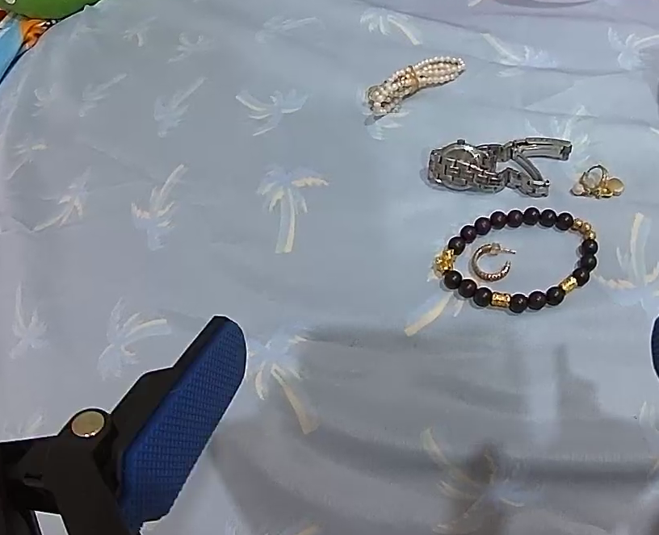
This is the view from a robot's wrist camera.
**hey which is further back, the point at (244, 13) or the point at (251, 160)**
point at (244, 13)

**Find the distance between the point at (251, 160) and the point at (244, 13). I need it in m. Leave out the unit.**
0.175

**Let me know the depth of the point at (147, 380). I need it in m. Leave out the unit.**
0.094

**For the log: distance between the point at (147, 380) and the point at (474, 3)? I need it in m. Leave out the unit.**
0.341

**In this image, is the point at (474, 3) over 0.14 m away from the camera? Return a boolean.**
True

**What's the distance from my viewpoint to the point at (119, 439)? I need it in m. Leave out the unit.**
0.078

**What's the additional depth of the point at (397, 162) compared with the point at (601, 193)? I need it in m. Leave out the unit.**
0.045

